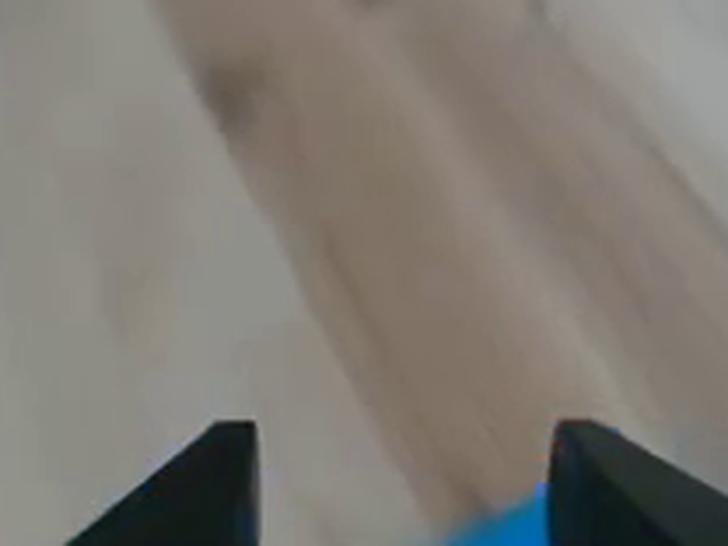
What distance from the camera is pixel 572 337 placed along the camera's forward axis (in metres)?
0.221

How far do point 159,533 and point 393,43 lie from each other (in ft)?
0.663

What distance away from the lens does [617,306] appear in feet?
0.726

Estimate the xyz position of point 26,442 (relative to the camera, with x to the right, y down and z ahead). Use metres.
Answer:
(-0.077, 0.039, 0.253)

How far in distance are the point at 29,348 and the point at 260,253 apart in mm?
61

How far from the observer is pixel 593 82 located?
0.245m

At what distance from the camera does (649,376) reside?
0.214m

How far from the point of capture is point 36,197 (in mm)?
283

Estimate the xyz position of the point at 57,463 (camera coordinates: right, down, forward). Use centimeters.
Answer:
(-6.8, 4.2, 24.8)

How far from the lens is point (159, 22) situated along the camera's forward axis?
0.970 feet

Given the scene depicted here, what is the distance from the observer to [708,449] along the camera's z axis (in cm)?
20.4

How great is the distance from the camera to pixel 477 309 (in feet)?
0.757

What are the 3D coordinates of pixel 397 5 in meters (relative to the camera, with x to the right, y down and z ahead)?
(0.007, -0.064, 0.271)

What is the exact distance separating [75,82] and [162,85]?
0.028 metres

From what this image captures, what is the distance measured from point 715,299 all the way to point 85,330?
13.8cm

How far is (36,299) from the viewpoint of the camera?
27.0 centimetres
